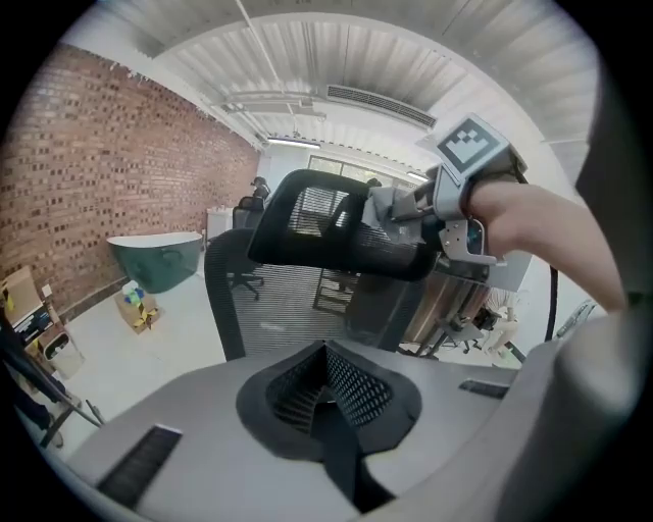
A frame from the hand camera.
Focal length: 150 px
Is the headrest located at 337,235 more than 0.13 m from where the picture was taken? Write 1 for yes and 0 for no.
1
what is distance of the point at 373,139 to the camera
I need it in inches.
94.2 in
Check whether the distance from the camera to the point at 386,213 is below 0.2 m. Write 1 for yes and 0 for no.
0
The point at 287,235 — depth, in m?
0.209 m
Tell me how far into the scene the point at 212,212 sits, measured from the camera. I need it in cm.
225.9 cm
